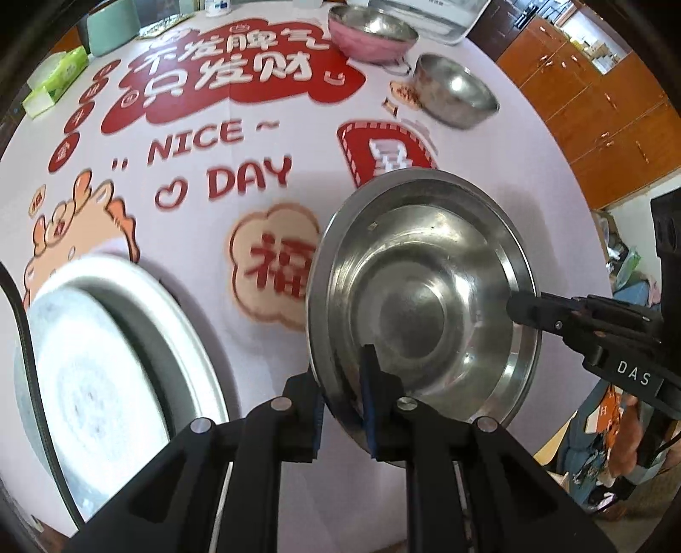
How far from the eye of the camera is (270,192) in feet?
0.613

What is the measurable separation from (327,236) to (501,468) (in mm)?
99

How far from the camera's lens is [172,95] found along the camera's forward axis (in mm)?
185

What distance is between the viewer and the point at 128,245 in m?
0.153

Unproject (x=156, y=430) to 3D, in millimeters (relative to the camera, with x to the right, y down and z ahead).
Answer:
(-115, 90, 118)

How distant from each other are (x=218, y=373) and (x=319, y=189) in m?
0.155

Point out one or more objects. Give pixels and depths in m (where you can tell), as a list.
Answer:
- mint green container (106, 30)
- pink bowl (370, 31)
- white plate (106, 383)
- green tissue box (55, 81)
- smaller steel bowl (458, 91)
- wide steel bowl (421, 297): 0.163 m

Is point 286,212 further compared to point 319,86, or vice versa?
point 319,86

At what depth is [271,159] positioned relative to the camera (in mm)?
193

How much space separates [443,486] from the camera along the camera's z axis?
4.4 centimetres

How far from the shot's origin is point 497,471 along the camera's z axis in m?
0.046

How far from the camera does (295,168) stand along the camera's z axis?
0.196m

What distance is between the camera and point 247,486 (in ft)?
0.147

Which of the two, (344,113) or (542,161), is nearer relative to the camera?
(344,113)

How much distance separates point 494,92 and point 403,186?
477 mm

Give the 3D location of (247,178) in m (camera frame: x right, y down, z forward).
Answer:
(-0.072, -0.087, 0.185)

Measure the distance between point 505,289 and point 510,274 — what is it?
0.011 metres

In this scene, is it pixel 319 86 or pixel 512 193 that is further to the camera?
pixel 512 193
